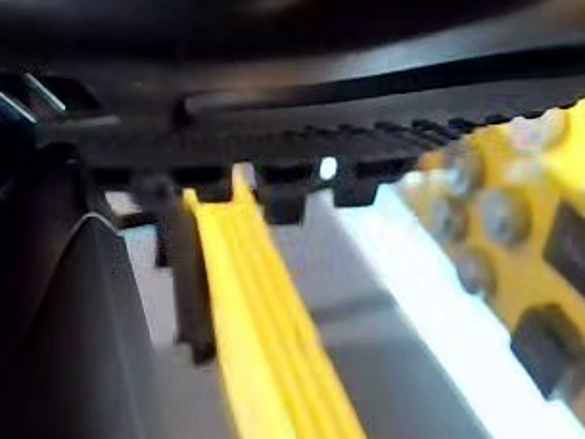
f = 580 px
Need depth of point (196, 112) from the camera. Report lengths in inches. 2.8 in
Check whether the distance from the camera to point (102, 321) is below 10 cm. Yes
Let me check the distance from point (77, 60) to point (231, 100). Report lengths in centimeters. 1.8 cm
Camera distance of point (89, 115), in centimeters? 7.0 cm
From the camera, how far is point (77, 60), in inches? 2.3 in
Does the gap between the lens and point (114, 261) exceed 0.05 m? Yes
